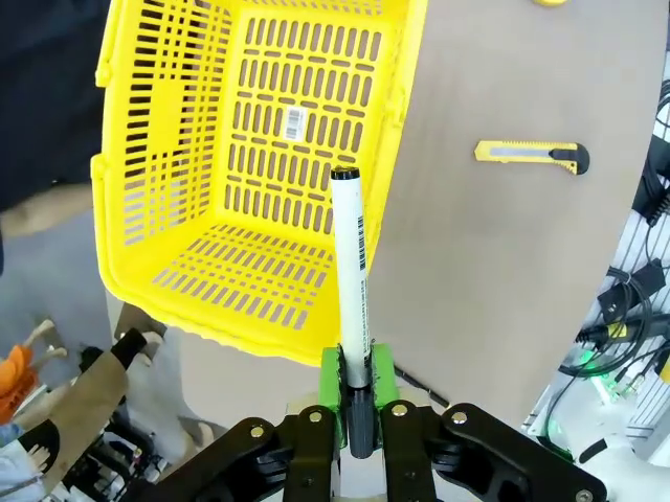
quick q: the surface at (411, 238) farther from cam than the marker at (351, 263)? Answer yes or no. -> Yes.
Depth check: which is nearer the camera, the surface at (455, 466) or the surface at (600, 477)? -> The surface at (455, 466).
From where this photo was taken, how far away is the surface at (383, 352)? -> About 14.1 cm.
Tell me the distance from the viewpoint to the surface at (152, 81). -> About 30.6 cm.
